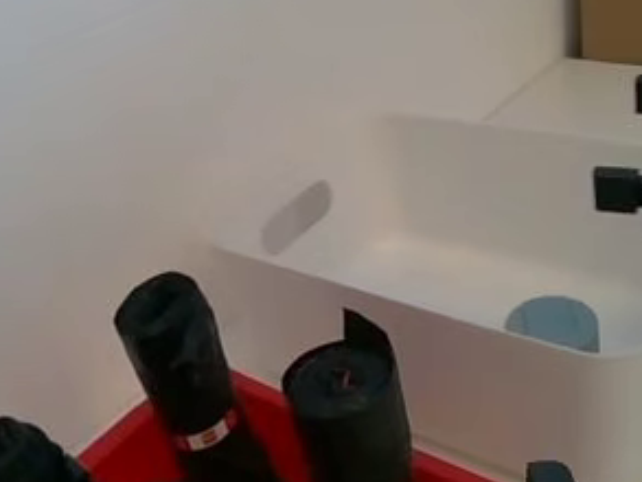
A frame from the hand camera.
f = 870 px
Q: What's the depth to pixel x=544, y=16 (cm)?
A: Looks like 93.8 cm.
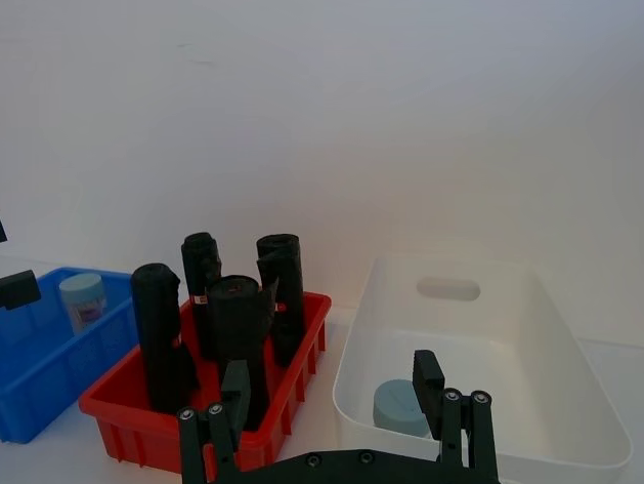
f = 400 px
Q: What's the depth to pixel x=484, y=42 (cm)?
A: Looks like 44.6 cm.
